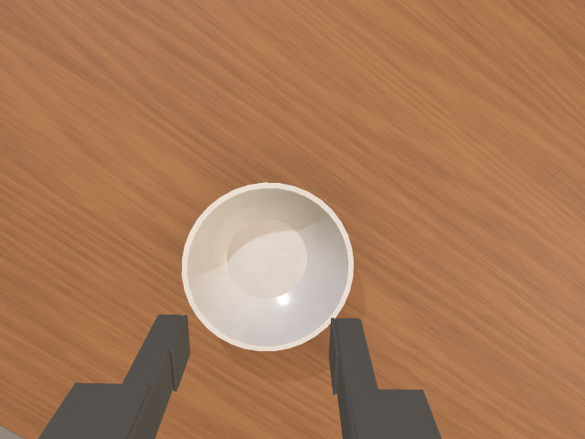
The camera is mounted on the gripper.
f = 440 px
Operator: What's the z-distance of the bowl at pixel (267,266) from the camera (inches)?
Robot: 10.4
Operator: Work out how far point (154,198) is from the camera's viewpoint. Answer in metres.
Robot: 0.258
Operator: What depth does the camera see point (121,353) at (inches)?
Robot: 10.5
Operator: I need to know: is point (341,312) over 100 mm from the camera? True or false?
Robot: true
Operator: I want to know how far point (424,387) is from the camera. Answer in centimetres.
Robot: 29.0
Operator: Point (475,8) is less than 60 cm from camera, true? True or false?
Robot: true
